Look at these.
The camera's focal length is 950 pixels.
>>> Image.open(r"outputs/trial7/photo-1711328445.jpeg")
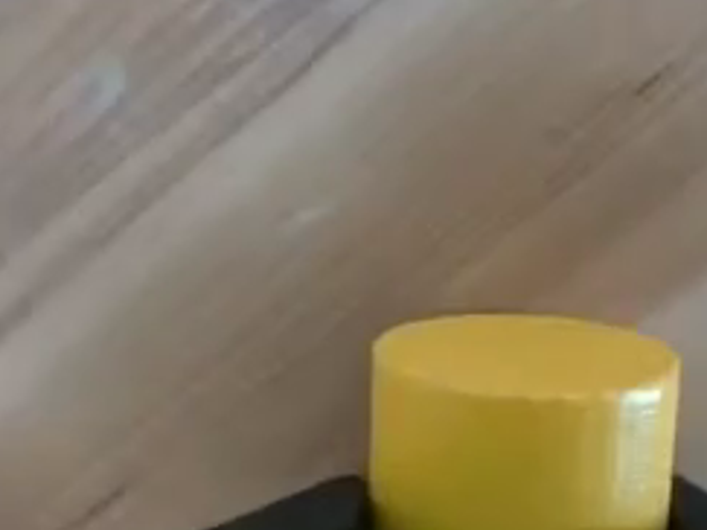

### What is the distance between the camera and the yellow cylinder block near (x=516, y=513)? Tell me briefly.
It's about 8.2 centimeters away.

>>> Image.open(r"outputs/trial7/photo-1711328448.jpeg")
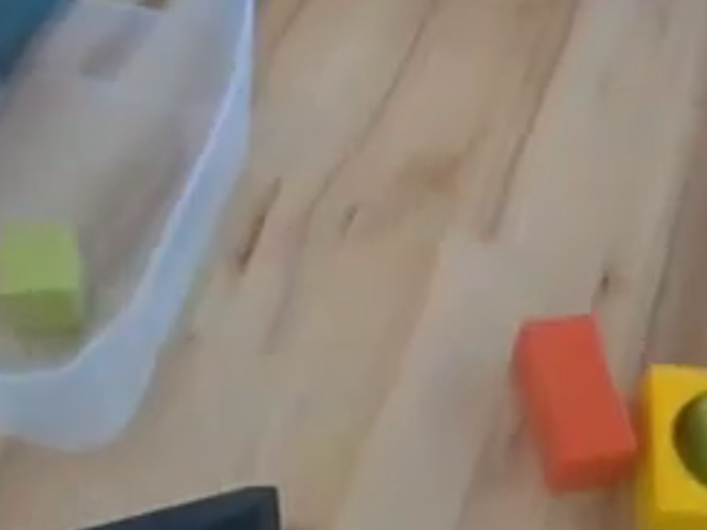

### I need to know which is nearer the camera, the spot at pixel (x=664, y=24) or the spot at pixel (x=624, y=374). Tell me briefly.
The spot at pixel (x=624, y=374), by the look of it.

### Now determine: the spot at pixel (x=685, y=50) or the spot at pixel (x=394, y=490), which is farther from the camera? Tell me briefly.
The farther one is the spot at pixel (x=685, y=50).

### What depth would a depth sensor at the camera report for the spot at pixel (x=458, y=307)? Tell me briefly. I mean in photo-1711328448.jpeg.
It's 40.6 centimeters away.

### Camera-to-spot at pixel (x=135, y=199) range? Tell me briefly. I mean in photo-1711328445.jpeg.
About 10.9 centimeters.

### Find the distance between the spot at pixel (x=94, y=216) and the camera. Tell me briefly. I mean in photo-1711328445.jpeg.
About 11.0 centimeters.

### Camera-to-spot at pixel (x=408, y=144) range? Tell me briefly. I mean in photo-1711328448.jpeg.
About 45.4 centimeters from the camera.

